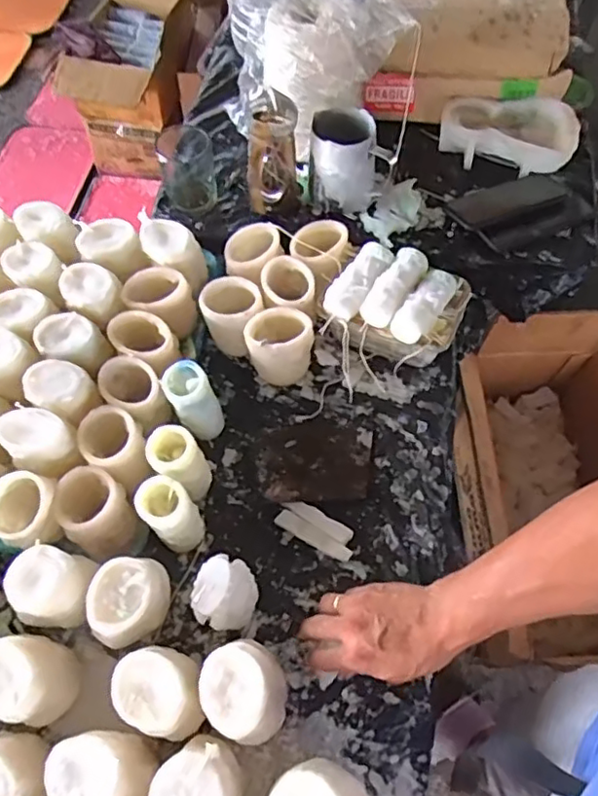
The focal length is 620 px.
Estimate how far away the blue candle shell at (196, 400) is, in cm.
70.7
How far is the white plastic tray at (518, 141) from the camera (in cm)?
86.5
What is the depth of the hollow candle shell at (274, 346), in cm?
74.9
